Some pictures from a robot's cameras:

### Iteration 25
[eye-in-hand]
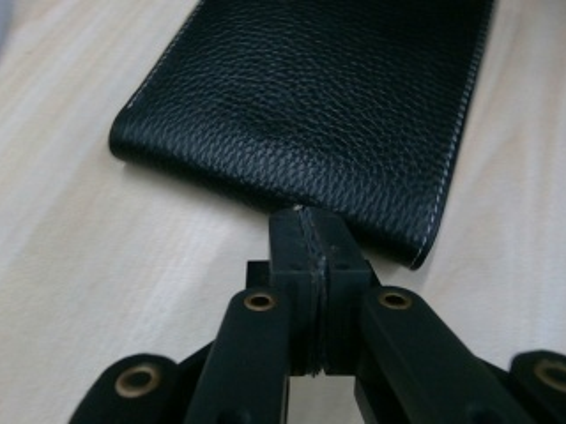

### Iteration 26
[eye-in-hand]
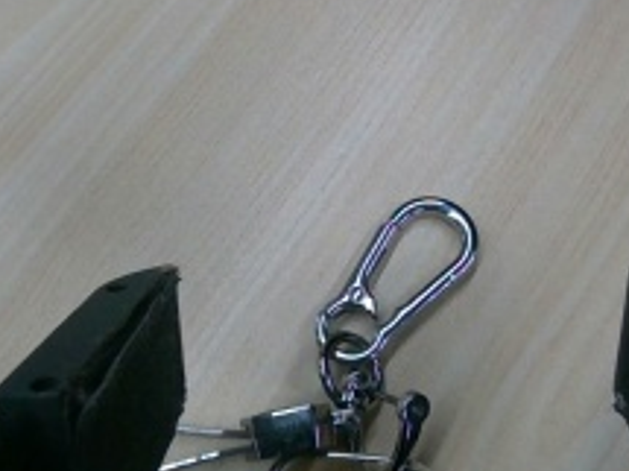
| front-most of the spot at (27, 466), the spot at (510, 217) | The spot at (27, 466). |
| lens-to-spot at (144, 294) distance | 3.6 inches. |
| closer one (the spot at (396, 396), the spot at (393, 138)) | The spot at (396, 396). |
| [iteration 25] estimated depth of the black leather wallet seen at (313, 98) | 5.2 inches. |
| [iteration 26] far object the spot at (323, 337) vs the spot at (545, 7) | The spot at (545, 7). |
